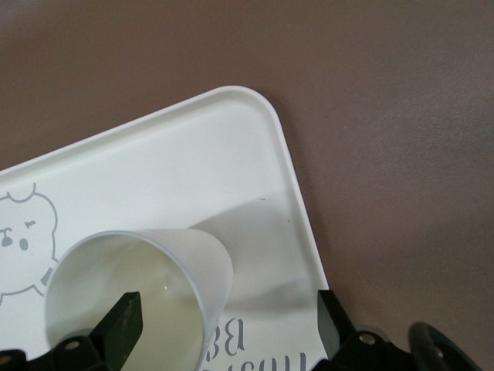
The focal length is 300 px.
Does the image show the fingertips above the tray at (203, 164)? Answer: No.
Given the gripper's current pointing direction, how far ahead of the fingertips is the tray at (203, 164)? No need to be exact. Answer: 0.05 meters.
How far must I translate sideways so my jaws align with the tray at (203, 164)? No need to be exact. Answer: 0.02 meters left.
